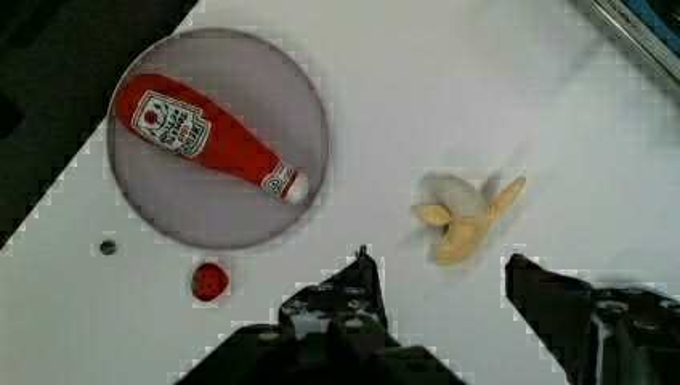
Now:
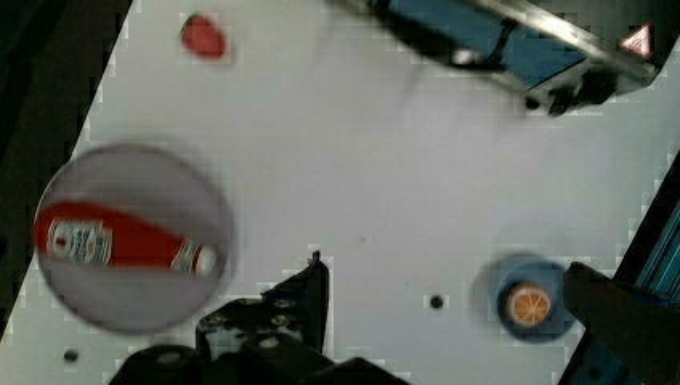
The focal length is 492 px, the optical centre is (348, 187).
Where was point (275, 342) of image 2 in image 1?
on the gripper
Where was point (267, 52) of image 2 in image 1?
out of view
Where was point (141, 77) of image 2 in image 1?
out of view
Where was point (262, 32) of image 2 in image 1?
out of view
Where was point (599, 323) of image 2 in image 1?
on the gripper
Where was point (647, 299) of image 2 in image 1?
on the gripper
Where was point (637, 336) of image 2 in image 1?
on the gripper
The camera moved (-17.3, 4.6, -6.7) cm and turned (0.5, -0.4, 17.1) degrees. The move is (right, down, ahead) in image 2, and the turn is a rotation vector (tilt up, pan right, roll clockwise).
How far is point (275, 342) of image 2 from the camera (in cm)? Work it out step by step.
In image 1: it moves with the camera, so can't triangulate
Depth by eye ≈ 10.0 cm
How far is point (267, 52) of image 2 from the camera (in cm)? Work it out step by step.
In image 1: out of view, so can't triangulate
Depth by eye ≈ 53.3 cm
